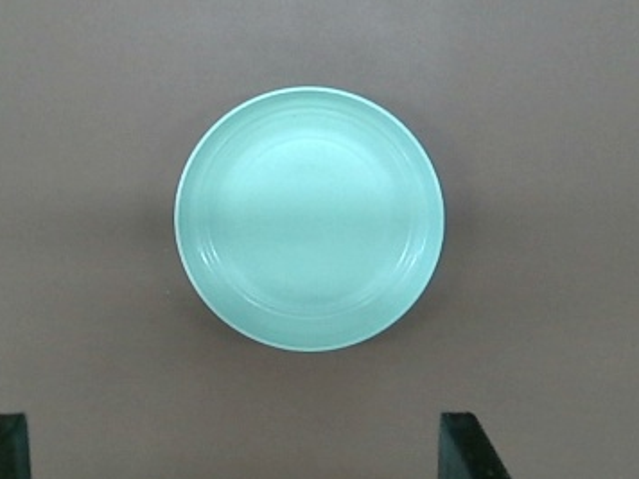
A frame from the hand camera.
| TCP lateral offset to the green plate near x=307, y=201 | 31 mm to the right |
| the green plate near x=307, y=201 vertical alignment error from the tool axis, hand camera | 3 mm up |
